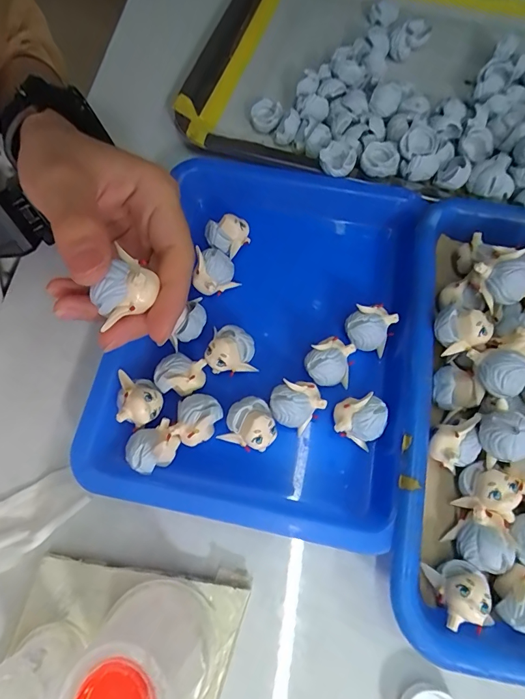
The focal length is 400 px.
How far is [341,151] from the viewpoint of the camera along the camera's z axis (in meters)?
0.269

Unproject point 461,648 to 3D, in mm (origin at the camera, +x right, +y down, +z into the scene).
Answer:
(88, 132, 178)

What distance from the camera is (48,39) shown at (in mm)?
307

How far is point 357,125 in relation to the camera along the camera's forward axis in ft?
0.938

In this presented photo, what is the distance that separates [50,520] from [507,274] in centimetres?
27.4

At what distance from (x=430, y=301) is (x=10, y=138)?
0.809ft

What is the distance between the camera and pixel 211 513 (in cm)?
19.8

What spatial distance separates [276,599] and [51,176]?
0.734 feet

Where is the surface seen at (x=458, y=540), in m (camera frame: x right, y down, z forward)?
(0.097, 0.095, 0.200)

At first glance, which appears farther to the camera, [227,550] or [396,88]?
[396,88]

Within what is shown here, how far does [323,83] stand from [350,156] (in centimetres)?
7.5

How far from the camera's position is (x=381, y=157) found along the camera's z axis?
0.877 ft

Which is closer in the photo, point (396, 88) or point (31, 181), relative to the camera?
point (31, 181)

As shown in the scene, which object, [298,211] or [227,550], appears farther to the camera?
[298,211]

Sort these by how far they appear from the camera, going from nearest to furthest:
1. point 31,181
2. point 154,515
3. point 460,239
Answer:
point 31,181
point 154,515
point 460,239

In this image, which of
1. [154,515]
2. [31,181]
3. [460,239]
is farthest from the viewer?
[460,239]

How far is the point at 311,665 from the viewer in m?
0.198

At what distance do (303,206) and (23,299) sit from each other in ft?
0.664

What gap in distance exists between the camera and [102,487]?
0.663 ft

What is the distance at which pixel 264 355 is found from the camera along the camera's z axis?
0.253m

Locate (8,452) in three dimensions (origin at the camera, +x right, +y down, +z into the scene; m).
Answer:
(-0.149, 0.061, 0.237)

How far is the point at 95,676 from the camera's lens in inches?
5.50

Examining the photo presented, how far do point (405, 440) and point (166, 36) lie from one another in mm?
387
